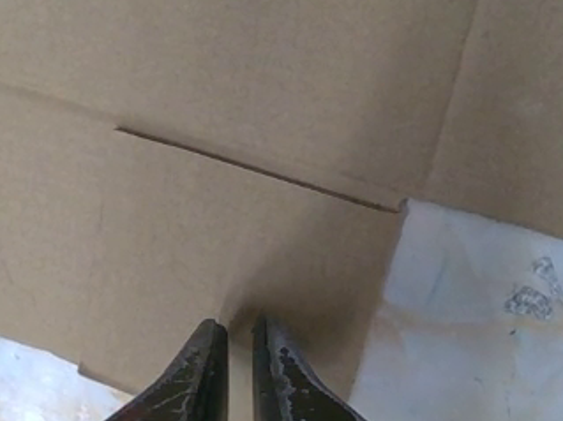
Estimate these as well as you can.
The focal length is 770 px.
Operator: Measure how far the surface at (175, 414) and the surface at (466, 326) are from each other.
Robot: Around 6.4 cm
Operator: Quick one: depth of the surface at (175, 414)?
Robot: Around 9.5 cm
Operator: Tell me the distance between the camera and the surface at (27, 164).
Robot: Around 15.9 cm
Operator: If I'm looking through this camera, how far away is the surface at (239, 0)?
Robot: Around 13.5 cm
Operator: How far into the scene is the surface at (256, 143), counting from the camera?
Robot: Around 14.1 cm
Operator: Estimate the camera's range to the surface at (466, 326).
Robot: Around 13.9 cm
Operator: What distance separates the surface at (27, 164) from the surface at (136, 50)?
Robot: Around 3.6 cm
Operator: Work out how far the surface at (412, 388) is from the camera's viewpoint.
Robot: Around 14.5 cm
